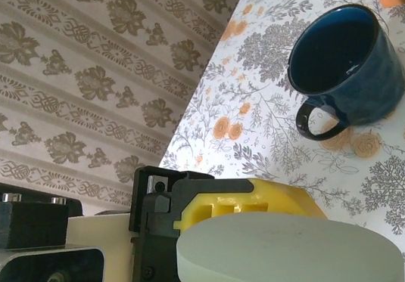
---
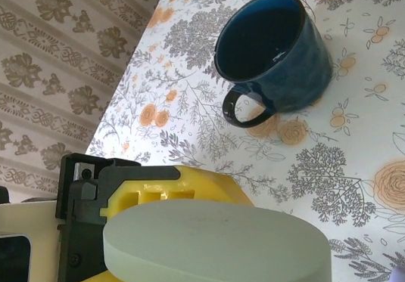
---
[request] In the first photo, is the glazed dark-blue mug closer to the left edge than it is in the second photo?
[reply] No
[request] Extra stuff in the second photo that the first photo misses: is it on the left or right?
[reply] Right
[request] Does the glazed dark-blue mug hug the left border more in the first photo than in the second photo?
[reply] No
